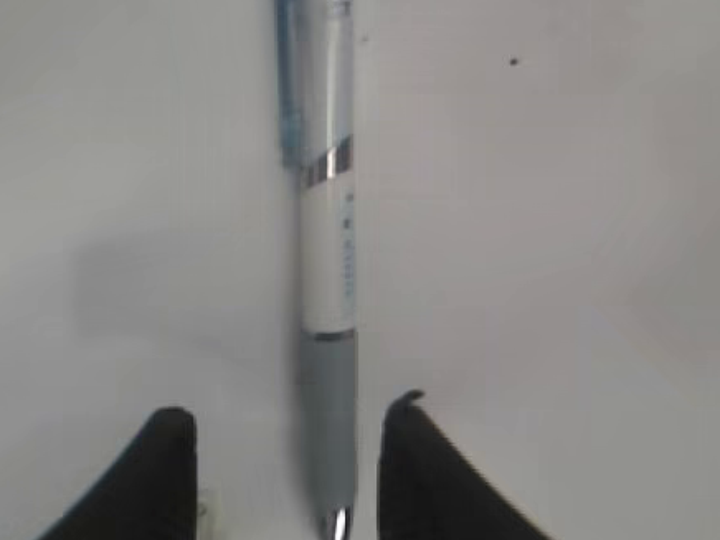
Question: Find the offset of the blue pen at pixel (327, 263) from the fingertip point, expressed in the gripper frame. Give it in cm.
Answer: 0.8 cm right, then 0.9 cm up, then 5.7 cm forward.

